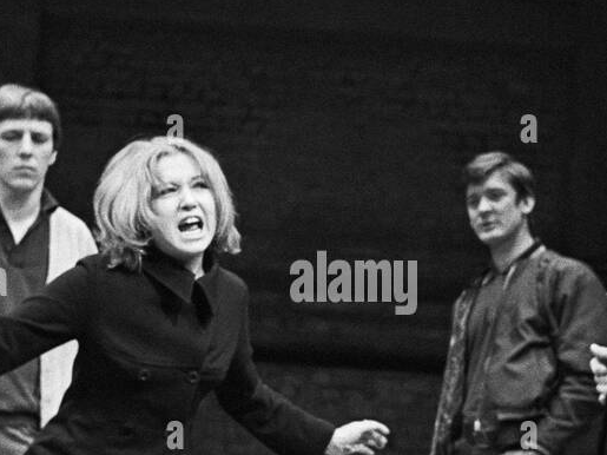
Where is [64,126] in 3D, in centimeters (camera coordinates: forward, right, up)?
(876, -129, 54)

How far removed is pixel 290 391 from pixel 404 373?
621 mm

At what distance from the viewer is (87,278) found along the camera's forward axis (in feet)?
12.8

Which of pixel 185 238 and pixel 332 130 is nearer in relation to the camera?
pixel 185 238

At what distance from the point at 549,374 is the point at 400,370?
2918 millimetres

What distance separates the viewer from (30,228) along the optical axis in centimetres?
532

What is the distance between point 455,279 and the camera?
28.3 feet

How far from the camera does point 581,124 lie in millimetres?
8539

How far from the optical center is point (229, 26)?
8.78m

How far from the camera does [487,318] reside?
5.80 metres

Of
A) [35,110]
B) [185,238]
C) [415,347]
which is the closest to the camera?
[185,238]

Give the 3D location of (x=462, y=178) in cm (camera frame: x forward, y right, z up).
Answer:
(866, 86, 26)

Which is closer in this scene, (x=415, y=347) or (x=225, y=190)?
(x=225, y=190)

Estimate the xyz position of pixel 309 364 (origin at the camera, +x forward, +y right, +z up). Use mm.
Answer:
(8559, 32, -737)

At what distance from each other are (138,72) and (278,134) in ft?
2.74

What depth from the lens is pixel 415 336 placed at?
8.55m

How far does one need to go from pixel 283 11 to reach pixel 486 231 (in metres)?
3.23

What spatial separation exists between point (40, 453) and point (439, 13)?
5324mm

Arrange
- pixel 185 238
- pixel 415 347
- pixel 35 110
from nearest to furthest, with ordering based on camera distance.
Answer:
pixel 185 238 < pixel 35 110 < pixel 415 347

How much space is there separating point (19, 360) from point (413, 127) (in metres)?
5.27

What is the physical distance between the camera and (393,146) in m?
8.78

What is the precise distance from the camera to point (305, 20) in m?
8.74

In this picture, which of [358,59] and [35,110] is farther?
[358,59]
